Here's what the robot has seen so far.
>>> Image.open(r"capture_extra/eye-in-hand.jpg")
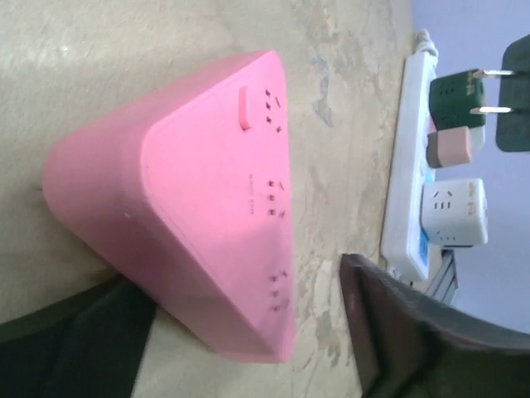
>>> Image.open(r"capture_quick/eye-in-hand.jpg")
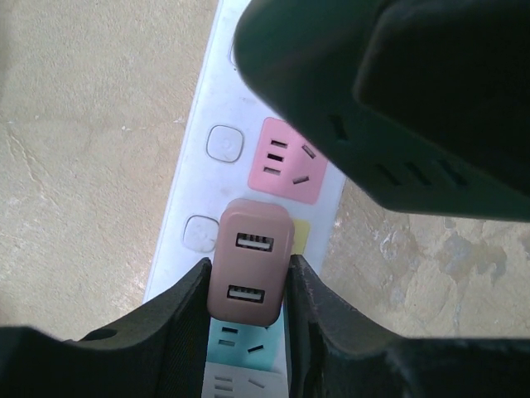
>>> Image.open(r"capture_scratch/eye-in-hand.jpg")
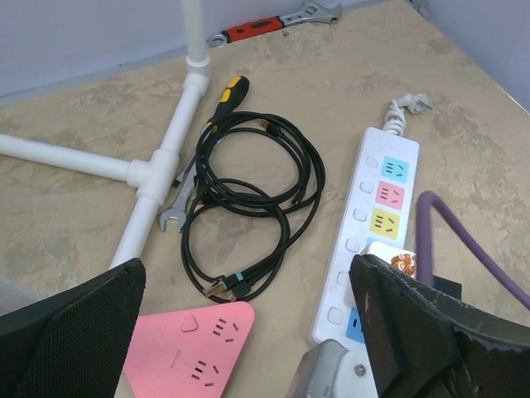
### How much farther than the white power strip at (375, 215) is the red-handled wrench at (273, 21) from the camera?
Close to 20.9cm.

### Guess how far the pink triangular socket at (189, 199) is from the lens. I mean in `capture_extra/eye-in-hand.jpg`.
Somewhere near 9.7cm.

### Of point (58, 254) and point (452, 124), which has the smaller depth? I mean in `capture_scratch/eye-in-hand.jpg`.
The nearer one is point (58, 254).

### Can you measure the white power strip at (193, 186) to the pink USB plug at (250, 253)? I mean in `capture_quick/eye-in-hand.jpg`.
4.8cm

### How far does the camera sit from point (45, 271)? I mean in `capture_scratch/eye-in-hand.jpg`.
I'd say 38.6cm.

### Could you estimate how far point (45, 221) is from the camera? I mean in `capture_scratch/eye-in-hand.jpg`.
I'd say 41.3cm.

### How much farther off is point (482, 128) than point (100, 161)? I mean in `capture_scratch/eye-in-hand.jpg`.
Point (482, 128) is 12.9cm farther back.

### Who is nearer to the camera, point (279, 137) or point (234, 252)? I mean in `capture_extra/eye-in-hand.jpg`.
Point (234, 252) is closer to the camera.

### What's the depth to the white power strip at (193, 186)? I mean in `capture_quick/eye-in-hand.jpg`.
Approximately 15.6cm.

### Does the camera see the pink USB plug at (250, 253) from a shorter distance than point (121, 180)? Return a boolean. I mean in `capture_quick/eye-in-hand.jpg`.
true

